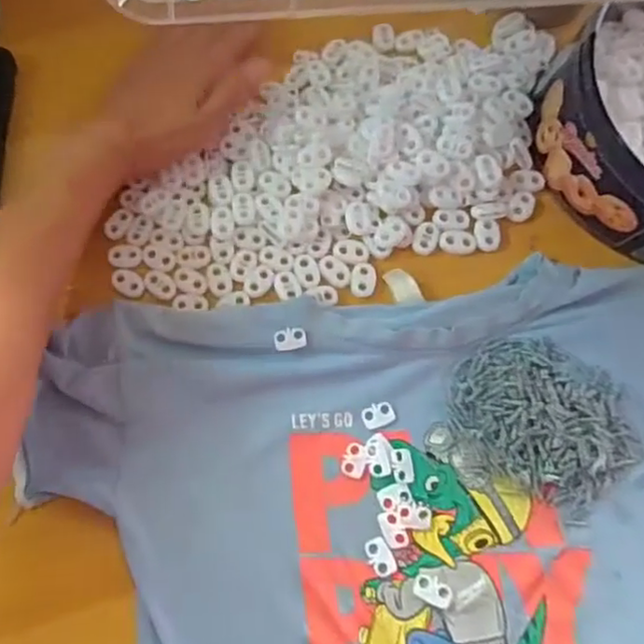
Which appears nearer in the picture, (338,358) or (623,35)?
(338,358)

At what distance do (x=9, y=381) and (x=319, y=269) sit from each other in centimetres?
20.0

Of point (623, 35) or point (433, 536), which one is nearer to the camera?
point (433, 536)

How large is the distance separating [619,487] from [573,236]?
0.496 ft

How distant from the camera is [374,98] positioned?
42.3 centimetres

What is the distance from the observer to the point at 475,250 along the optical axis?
416 millimetres

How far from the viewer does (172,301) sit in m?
0.378

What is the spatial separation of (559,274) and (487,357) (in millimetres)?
70

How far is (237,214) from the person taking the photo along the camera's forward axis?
0.390 meters

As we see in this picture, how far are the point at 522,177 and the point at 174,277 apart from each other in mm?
237

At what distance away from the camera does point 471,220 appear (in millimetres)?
420

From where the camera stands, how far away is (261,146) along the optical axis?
1.299 feet

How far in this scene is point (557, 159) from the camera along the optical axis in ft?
1.366

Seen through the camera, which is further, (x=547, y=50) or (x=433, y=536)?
(x=547, y=50)

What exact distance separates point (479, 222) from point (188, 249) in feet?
0.619

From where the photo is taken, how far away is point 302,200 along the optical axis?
39.7 centimetres

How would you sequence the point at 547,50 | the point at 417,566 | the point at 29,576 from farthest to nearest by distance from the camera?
1. the point at 547,50
2. the point at 417,566
3. the point at 29,576

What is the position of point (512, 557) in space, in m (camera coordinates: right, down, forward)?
(0.096, 0.123, 0.377)

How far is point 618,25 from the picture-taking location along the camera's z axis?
0.454 meters

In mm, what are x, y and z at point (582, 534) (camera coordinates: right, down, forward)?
(134, 111, 386)

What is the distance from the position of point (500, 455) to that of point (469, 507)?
0.111 ft

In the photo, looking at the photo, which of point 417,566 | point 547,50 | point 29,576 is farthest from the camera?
point 547,50

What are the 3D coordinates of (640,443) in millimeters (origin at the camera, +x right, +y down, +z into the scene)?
(171, 64, 398)
